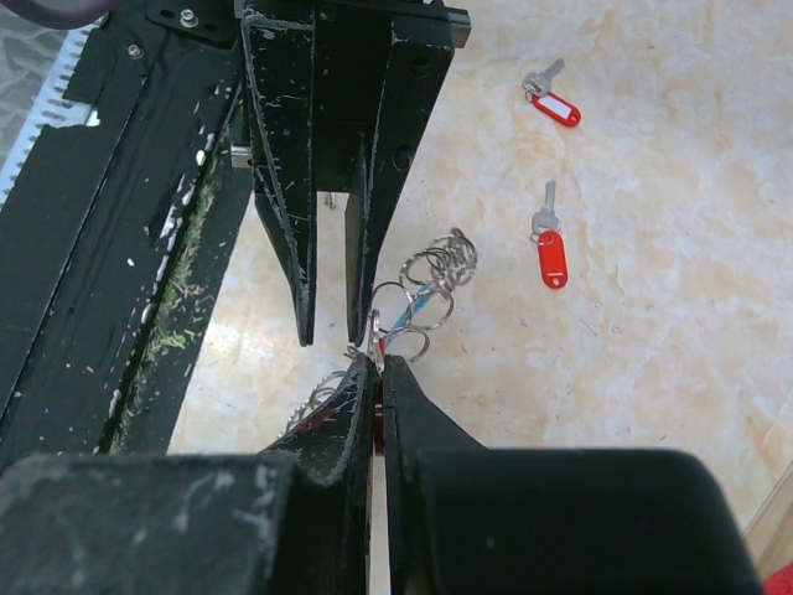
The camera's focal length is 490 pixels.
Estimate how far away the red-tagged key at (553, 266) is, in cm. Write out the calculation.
True span ≈ 4.9 cm
Edge pixels: (549, 230), (556, 288)
Span in pixels = √((556 - 549)² + (288 - 230)²) = 58 px
Distance from the camera = focal length · true span / span in pixels = 490 · 4.9 / 58 = 41.4 cm
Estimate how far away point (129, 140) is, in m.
0.360
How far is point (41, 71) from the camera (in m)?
0.359
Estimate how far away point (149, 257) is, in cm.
34.7
